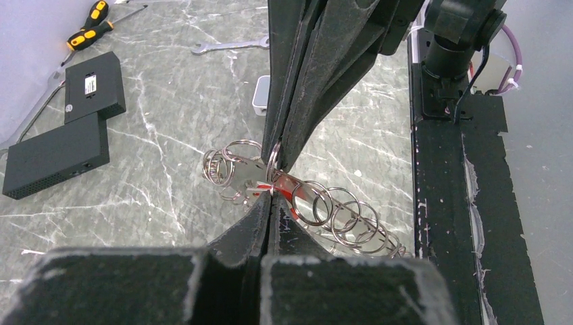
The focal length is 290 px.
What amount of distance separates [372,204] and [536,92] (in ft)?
1.001

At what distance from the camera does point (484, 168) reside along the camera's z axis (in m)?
0.382

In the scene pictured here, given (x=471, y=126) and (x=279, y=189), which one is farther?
(x=471, y=126)

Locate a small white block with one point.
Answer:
[261, 95]

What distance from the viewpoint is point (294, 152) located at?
133 millimetres

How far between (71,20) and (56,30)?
0.048 meters

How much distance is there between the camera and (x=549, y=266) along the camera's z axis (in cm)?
31.9

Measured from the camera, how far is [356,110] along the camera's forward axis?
0.463m

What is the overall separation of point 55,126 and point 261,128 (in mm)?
403

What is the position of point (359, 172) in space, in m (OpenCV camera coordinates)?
(0.104, 0.012, 0.410)

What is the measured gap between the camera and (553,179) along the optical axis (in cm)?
36.3

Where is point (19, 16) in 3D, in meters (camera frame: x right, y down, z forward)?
(-0.505, -0.280, 0.549)

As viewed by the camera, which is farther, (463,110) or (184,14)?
(184,14)

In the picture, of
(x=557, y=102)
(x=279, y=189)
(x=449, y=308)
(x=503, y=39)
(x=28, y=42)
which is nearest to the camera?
(x=449, y=308)

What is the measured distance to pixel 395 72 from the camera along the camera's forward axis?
1.608 ft

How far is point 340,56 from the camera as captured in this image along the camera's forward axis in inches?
4.19

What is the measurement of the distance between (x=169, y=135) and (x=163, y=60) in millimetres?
197

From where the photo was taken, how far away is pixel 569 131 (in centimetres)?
39.1
